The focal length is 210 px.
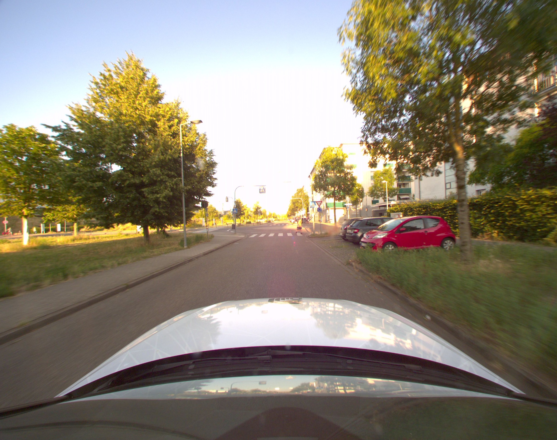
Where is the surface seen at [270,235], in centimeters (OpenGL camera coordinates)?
(-124, -175, -2184)

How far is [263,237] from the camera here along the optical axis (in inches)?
773

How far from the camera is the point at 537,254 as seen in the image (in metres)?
4.81

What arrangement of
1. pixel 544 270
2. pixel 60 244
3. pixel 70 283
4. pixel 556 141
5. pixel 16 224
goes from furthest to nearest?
pixel 16 224, pixel 60 244, pixel 556 141, pixel 70 283, pixel 544 270

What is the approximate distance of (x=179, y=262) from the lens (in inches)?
319

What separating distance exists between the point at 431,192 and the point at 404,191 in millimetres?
26270

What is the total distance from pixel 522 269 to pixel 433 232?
418 centimetres

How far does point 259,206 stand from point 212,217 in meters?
16.4

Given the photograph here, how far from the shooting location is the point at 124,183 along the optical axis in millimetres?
11328

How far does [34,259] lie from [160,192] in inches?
244

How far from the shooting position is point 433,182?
951 inches

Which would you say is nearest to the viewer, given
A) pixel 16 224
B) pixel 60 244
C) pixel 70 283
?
pixel 70 283

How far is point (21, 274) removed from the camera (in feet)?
19.8

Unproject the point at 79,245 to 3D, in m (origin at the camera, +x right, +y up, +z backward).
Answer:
(-16.31, -2.11, -16.76)

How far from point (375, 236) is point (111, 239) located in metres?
25.9

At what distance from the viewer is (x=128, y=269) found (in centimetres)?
696

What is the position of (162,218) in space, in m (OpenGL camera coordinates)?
(-7.14, 0.00, -12.40)

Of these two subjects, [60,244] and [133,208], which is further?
[60,244]

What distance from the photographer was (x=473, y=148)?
5.75m

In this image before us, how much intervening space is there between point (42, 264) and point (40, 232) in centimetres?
6189

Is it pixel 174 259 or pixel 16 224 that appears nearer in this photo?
pixel 174 259

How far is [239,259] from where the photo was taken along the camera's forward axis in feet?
28.0

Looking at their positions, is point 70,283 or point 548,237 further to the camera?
point 548,237
